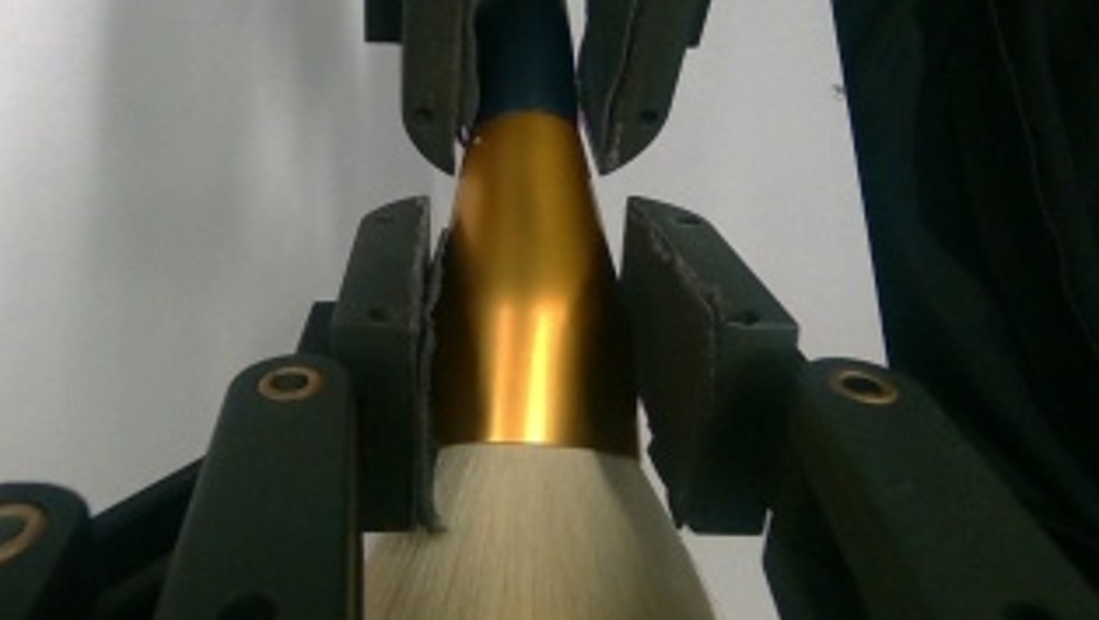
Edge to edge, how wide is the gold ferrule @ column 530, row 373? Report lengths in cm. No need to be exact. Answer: 2 centimetres
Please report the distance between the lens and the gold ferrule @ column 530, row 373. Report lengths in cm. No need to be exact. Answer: 7 centimetres
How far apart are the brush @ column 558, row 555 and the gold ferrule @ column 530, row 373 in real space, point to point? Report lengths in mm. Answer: 17 millimetres
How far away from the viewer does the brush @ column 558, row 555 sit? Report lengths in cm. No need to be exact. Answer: 6 centimetres
